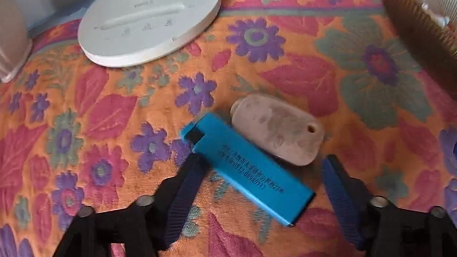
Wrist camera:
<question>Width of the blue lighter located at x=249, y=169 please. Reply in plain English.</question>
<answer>In reality, the blue lighter located at x=249, y=169 is 2.5 cm wide.</answer>
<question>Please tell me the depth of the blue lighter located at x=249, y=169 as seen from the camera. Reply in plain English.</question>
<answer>The blue lighter located at x=249, y=169 has a depth from the camera of 11.1 cm.</answer>
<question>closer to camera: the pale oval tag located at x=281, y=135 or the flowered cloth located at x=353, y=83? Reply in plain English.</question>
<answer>Measured from the camera, the closer of the pale oval tag located at x=281, y=135 and the flowered cloth located at x=353, y=83 is the pale oval tag.</answer>
